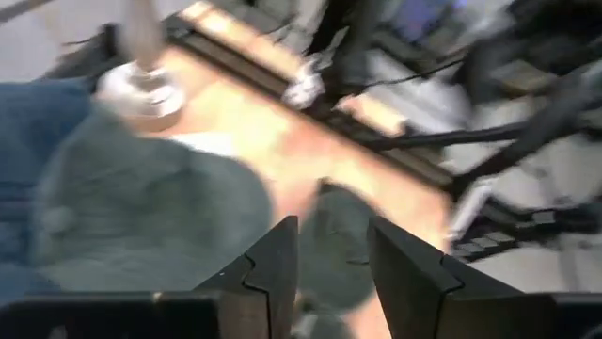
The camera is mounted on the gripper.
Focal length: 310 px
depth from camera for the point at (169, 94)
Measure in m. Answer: 0.520 m
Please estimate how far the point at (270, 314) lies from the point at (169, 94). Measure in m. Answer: 0.535 m
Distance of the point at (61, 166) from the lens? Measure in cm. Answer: 19.2 cm
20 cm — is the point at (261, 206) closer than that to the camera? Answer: no
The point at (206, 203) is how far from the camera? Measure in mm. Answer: 258 mm
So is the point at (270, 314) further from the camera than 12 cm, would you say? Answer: no
